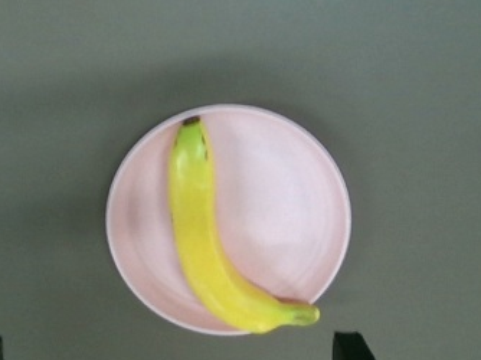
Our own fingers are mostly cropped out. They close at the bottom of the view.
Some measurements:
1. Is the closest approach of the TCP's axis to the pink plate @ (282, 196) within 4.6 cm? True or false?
false
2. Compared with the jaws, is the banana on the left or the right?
right
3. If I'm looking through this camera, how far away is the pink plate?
roughly 46.0 cm
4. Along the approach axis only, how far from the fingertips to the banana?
roughly 28.2 cm
